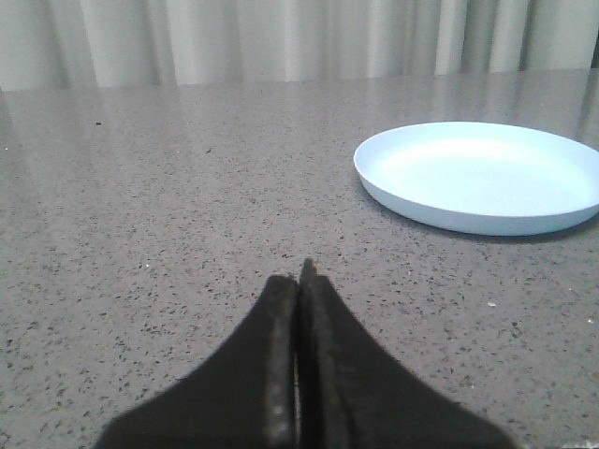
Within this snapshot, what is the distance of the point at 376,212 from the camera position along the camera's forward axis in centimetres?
32.4

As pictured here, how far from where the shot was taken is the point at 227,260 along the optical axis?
27.5 cm

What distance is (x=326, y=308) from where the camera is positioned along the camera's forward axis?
0.098 metres

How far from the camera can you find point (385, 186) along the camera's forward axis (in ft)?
1.179

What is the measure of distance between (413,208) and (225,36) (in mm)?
526

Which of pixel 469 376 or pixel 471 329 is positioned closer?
pixel 469 376

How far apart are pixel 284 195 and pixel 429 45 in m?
0.489

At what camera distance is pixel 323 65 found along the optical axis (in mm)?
736

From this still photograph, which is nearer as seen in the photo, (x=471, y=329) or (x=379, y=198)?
(x=471, y=329)

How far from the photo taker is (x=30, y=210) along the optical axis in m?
0.348

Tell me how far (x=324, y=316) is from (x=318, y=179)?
0.953 feet

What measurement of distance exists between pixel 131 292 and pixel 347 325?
0.626 ft

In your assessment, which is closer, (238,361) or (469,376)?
(238,361)

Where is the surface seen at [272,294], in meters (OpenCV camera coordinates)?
(-0.006, 0.021, 0.107)

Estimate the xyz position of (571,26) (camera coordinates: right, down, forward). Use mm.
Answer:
(412, -269, 703)

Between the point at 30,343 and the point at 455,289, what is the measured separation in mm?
212

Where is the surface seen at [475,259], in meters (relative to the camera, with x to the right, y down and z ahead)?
(0.102, 0.032, 0.267)

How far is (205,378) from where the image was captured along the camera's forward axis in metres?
0.071

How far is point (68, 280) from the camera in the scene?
10.40 inches

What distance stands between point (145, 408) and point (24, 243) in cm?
29.0

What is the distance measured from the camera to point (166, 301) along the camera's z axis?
0.797 ft

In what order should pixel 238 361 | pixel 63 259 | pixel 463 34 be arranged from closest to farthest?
1. pixel 238 361
2. pixel 63 259
3. pixel 463 34

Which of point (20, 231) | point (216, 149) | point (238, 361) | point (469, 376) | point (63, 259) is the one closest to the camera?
point (238, 361)
